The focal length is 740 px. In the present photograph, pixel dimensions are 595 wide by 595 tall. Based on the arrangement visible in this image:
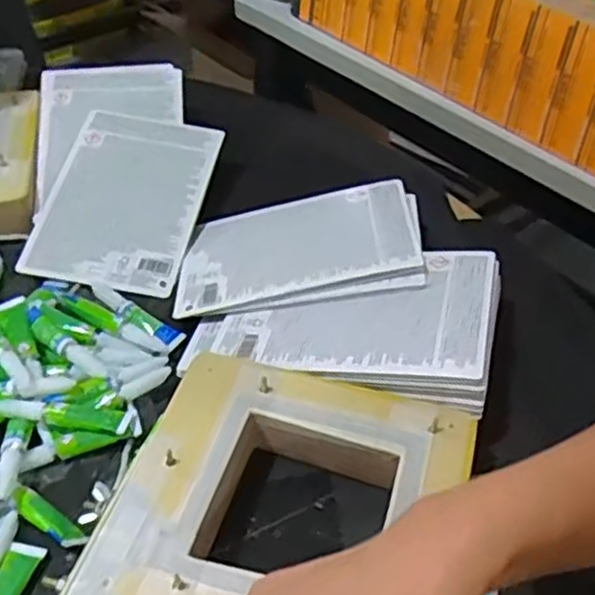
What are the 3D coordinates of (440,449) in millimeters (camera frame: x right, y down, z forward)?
(77, 81, 396)

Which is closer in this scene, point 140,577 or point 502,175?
point 140,577

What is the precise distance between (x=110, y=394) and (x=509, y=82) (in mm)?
446

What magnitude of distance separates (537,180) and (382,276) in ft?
0.874

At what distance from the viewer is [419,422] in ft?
1.330

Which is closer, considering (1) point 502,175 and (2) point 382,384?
(2) point 382,384

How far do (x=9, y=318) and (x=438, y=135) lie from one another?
452 millimetres

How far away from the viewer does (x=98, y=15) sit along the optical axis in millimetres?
2463

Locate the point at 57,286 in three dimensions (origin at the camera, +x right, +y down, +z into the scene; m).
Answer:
(-0.172, -0.008, 0.531)

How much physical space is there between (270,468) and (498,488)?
7.00 inches

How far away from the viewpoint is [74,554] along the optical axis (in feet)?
1.289

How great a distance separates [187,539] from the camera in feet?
1.183

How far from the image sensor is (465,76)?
0.709 meters

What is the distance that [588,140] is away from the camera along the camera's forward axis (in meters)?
0.615

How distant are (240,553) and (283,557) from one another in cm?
2.3

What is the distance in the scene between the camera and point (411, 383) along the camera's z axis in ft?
1.366

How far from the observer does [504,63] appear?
0.654m

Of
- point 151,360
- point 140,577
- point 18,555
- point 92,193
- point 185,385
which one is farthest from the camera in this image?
point 92,193

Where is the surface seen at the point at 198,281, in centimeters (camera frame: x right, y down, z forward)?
(-6.9, -1.1, 51.8)

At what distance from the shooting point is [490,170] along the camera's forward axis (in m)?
0.698

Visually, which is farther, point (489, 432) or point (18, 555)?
point (489, 432)

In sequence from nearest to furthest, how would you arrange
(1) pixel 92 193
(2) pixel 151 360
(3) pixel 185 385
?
(3) pixel 185 385 → (2) pixel 151 360 → (1) pixel 92 193

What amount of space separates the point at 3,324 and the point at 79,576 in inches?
7.48
